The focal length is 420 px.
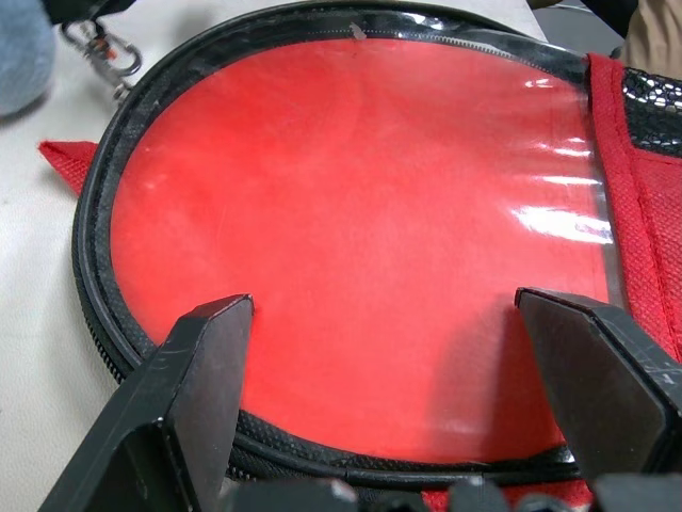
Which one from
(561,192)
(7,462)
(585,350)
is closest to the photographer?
(585,350)

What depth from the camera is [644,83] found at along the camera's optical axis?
0.148 m

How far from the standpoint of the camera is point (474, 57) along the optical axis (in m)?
0.163

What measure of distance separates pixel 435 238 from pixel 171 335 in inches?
2.96

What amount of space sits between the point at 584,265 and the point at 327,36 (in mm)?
128

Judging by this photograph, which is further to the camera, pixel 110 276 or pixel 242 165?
pixel 242 165

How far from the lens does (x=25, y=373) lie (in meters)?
0.110

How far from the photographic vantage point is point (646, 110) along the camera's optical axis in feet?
0.477

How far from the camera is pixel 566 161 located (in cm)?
13.5

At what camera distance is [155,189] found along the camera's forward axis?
123 mm

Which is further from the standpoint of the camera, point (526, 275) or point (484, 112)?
point (484, 112)

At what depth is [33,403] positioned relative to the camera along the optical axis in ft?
0.348

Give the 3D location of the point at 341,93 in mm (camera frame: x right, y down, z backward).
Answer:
(0, -59, -152)

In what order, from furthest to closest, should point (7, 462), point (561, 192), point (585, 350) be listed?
1. point (561, 192)
2. point (7, 462)
3. point (585, 350)

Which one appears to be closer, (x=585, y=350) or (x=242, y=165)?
(x=585, y=350)

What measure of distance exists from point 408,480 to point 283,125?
0.369 ft

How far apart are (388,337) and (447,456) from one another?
29 mm

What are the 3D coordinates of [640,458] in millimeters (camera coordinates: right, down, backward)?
(45, 30, -62)

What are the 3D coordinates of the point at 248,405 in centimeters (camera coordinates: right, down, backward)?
(-2.1, 3.3, -9.3)

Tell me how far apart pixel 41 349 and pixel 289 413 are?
7.4 cm

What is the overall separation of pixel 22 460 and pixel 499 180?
0.488 ft

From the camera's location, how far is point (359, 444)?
0.295ft

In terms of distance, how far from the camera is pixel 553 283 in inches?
4.33
